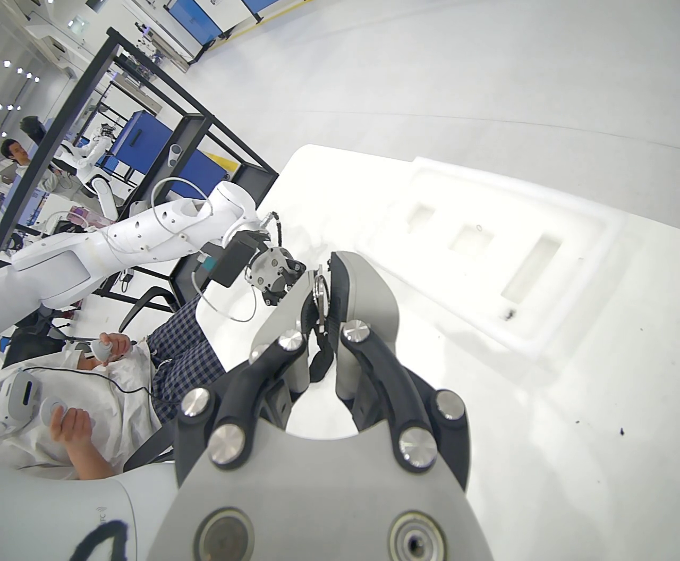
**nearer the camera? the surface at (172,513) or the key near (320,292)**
The surface at (172,513) is closest.

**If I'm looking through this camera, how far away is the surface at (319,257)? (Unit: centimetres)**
Maybe 54.9 centimetres.

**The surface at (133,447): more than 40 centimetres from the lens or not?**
Yes

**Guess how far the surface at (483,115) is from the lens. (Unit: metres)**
About 1.130 metres from the camera.

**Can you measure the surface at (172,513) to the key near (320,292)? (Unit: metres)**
0.078 metres

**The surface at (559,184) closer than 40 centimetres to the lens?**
No

